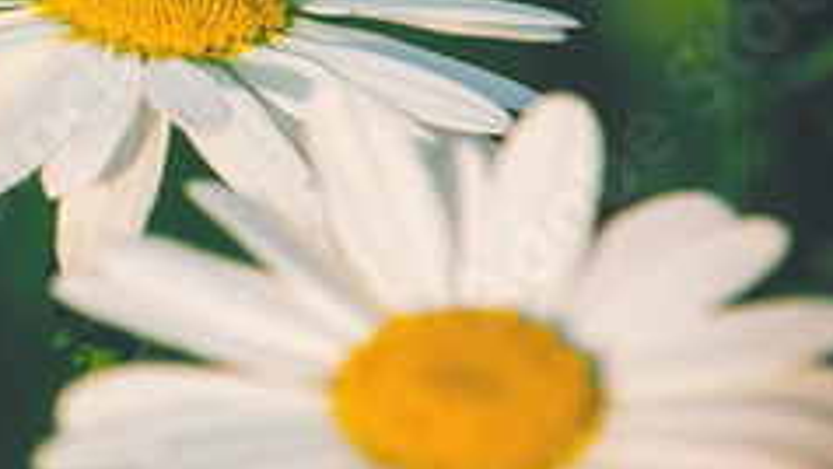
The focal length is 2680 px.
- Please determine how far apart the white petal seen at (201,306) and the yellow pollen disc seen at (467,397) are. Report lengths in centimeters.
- About 1.6 centimeters apart.
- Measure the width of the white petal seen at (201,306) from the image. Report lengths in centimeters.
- About 0.6 centimeters.
